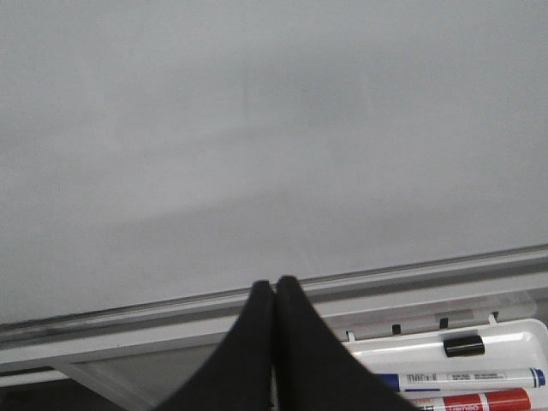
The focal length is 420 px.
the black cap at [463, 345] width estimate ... 17 mm.
